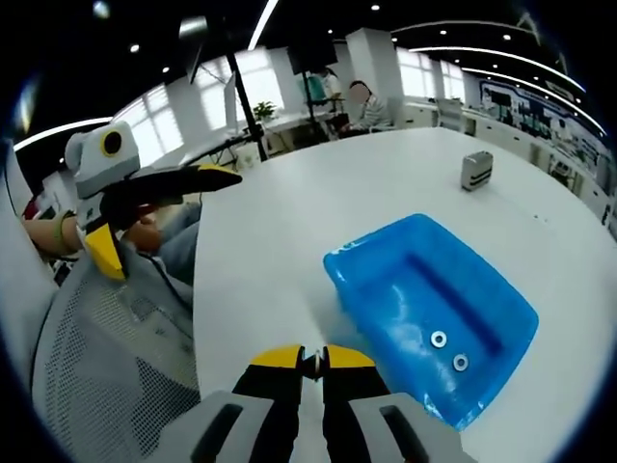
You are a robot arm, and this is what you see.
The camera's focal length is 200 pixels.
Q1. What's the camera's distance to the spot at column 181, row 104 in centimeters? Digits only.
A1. 263.4

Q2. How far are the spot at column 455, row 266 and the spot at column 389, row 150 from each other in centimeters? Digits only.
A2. 47.6

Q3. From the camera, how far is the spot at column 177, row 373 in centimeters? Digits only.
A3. 14.8

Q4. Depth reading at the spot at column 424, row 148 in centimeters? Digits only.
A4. 51.2

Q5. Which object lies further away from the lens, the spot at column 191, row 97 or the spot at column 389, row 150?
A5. spot at column 191, row 97

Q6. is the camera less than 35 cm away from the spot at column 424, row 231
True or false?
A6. True.

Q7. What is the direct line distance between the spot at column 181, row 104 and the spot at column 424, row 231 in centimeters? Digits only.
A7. 455.6

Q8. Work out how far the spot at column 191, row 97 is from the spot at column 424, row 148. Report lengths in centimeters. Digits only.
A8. 430.6

